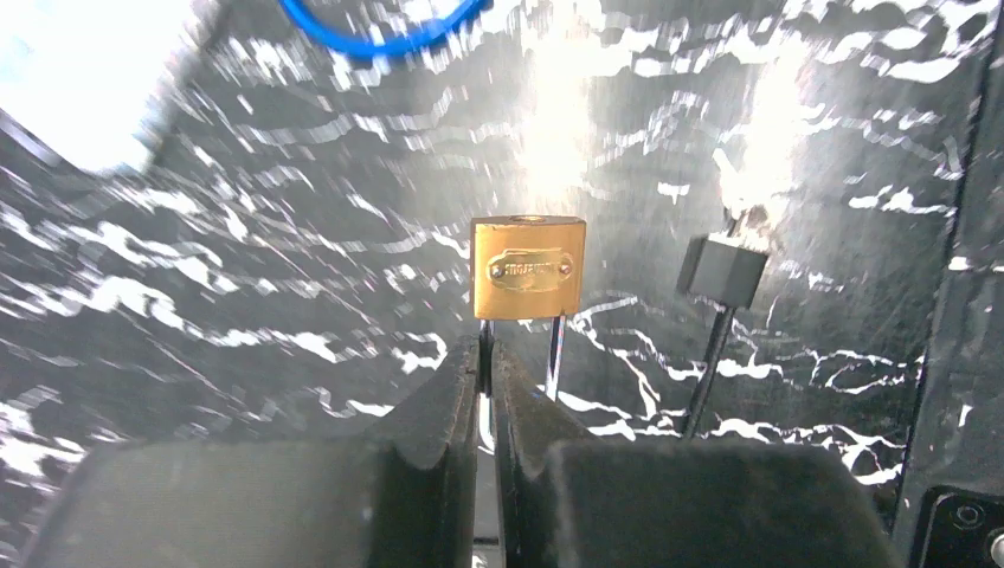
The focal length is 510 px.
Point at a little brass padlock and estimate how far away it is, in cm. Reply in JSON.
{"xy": [528, 247], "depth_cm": 13.0}
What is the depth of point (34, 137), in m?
0.322
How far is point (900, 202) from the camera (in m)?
0.234
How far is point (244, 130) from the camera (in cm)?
29.3
